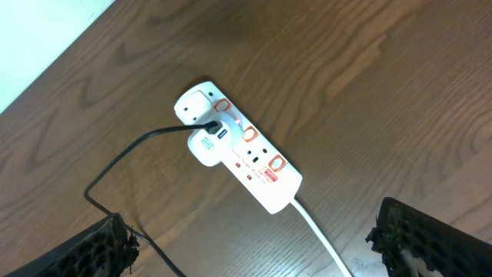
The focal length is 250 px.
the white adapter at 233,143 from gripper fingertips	22 cm
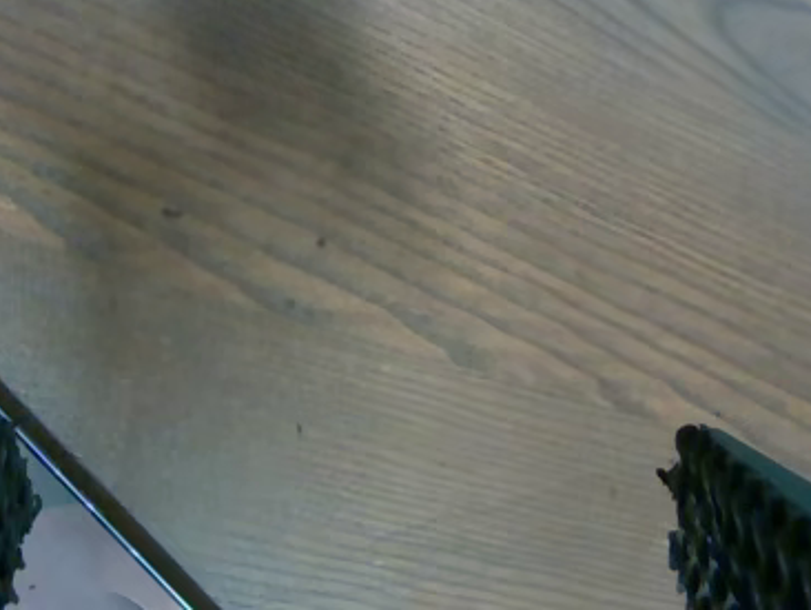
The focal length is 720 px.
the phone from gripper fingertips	19 cm
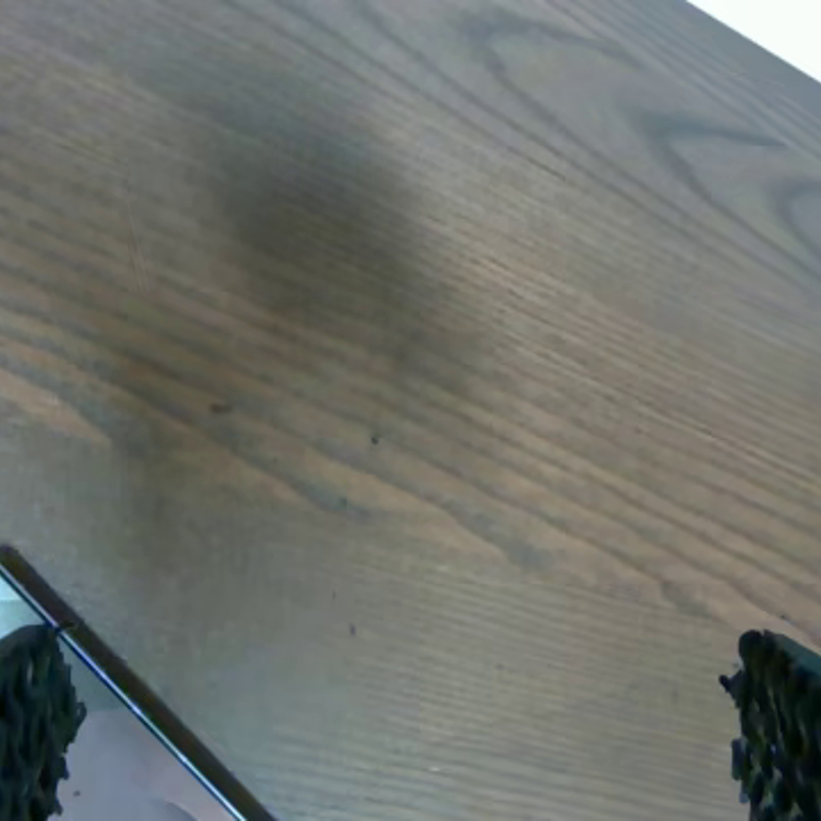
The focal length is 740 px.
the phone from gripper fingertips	19 cm
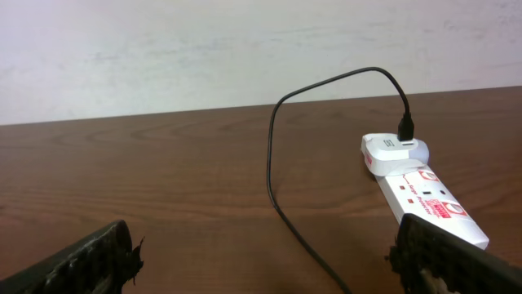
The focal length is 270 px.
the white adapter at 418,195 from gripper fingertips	26 cm
